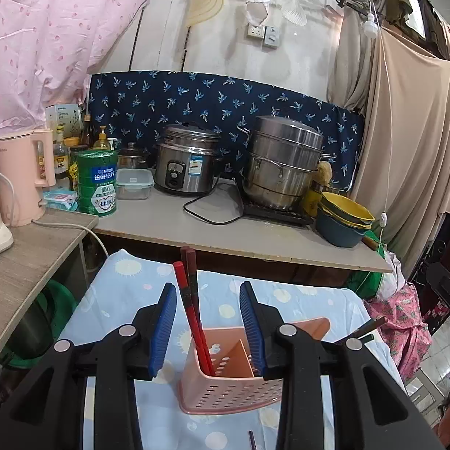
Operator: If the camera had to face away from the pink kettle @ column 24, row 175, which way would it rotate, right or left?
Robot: Right
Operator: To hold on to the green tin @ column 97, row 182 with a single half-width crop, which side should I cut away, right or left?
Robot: Right
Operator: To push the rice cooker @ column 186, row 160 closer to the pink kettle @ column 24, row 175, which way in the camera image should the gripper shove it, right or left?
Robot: Left
